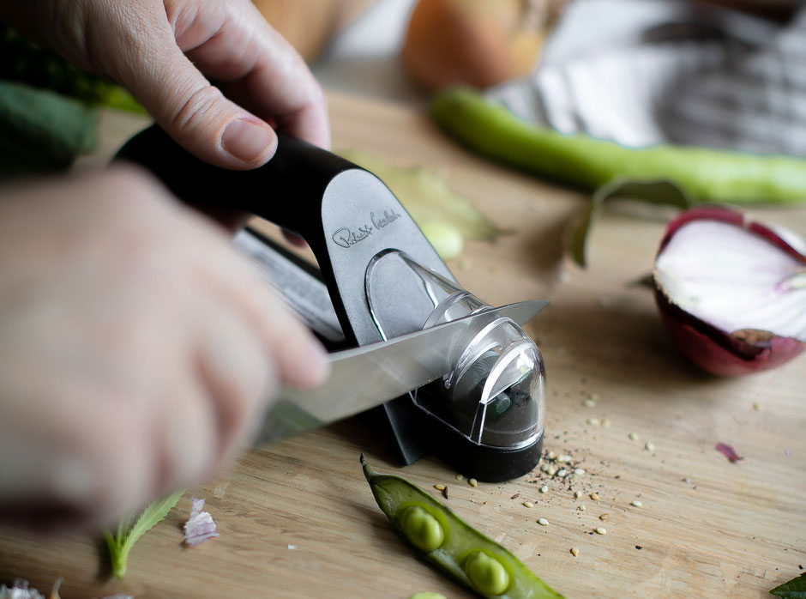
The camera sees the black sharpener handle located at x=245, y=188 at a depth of 39.8 centimeters.
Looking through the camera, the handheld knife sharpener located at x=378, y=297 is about 37.1 centimeters away.
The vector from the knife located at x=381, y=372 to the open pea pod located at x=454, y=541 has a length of 6.2 centimeters.
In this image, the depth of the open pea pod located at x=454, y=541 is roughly 34.3 centimeters.
